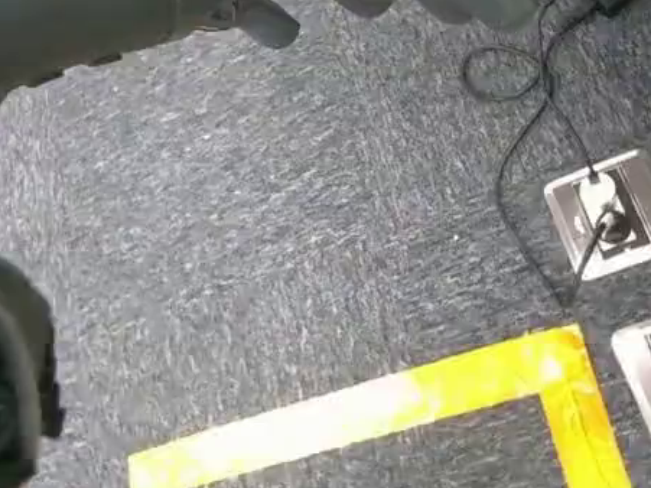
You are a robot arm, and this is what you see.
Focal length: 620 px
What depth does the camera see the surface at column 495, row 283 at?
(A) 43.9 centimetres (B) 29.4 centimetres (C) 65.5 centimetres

C

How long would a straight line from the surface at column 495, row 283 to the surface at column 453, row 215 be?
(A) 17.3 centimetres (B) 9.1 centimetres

B

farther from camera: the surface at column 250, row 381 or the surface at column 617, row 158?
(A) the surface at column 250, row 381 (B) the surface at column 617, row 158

A

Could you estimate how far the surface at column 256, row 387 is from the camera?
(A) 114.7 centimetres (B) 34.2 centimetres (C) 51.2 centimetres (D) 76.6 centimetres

D

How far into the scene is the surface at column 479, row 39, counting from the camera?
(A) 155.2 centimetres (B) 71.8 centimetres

B

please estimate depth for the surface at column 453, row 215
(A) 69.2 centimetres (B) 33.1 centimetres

A

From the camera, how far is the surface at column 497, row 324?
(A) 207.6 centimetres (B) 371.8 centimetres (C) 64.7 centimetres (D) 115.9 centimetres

C

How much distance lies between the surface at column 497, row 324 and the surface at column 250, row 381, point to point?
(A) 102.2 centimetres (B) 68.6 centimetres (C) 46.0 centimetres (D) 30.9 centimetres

D

